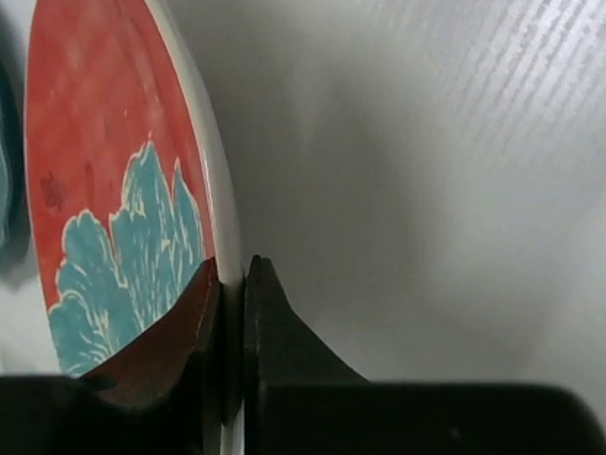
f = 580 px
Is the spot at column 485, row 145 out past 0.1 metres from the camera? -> Yep.
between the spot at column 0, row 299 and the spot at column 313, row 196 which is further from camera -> The spot at column 0, row 299.
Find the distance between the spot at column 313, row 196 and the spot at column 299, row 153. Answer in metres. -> Around 0.015 metres.
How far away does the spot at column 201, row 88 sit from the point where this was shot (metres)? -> Around 0.138 metres.
